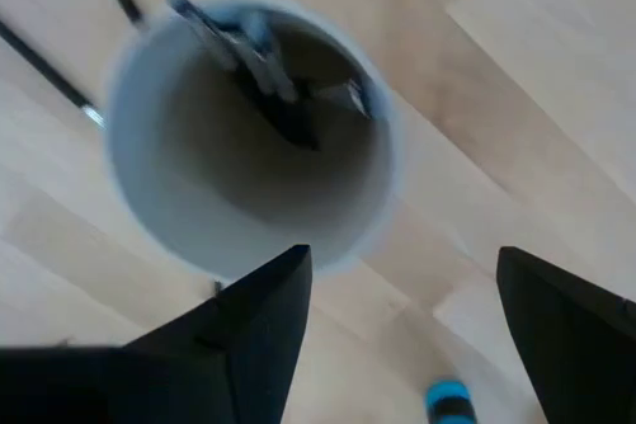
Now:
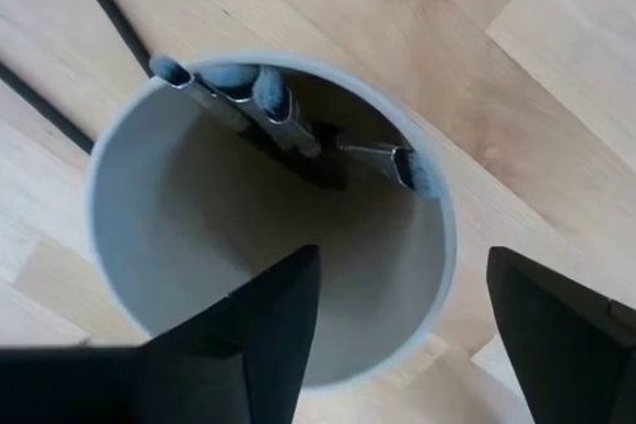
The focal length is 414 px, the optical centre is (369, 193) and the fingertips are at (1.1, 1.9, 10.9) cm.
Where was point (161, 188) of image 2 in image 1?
[163, 125]
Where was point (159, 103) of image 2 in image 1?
[167, 37]
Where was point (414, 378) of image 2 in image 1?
[377, 330]
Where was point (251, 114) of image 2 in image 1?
[241, 54]
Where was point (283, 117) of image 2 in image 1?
[268, 53]
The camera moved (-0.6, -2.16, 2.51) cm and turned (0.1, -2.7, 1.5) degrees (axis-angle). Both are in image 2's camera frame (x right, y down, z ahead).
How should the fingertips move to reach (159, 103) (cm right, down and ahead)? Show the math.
In image 1: (167, 37)
Lens distortion: small
Without the rotation = (167, 37) rotated by (-0.1, 2.7, -1.5) degrees = (187, 46)
Parallax in y = 46 - 103 = -57 px
Pixels from centre = 46 - 193 = -147 px
Depth = (focal length * move down - pixels from centre * move ahead) / parallax = (414 * (-2.16) - (-147) * 2.51) / (-57) = (-894.24 - (-368.97)) / (-57) = -525.27 / (-57) = 9.2 cm
Right of the camera = (x - centre x) * depth / focal length = (159 - 369) * 9.2 / 414 = -4.7 cm
Down from the camera = (y - centre y) * depth / focal length = (103 - 193) * 9.2 / 414 = -2.0 cm
Offset = (right, down, depth) - fingertips = (-4.7, -2.0, 9.2) - (1.1, 1.9, 10.9) = (-5.8, -3.9, -1.7) cm
Between the fingers? no
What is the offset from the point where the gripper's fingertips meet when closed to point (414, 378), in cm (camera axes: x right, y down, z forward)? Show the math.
In image 1: (377, 330)
Lens distortion: small
Without the rotation = (377, 330) rotated by (-0.1, 2.7, -1.5) degrees = (400, 331)
Parallax in y = 331 - 378 = -47 px
Pixels from centre = 331 - 193 = 138 px
Depth = (focal length * move down - pixels from centre * move ahead) / parallax = (414 * (-2.16) - 138 * 2.51) / (-47) = (-894.24 - 346.38) / (-47) = -1240.62 / (-47) = 26.4 cm
Right of the camera = (x - centre x) * depth / focal length = (414 - 369) * 26.4 / 414 = 2.9 cm
Down from the camera = (y - centre y) * depth / focal length = (378 - 193) * 26.4 / 414 = 11.8 cm
Offset = (right, down, depth) - fingertips = (2.9, 11.8, 26.4) - (1.1, 1.9, 10.9) = (1.8, 9.9, 15.5) cm
Between the fingers? no
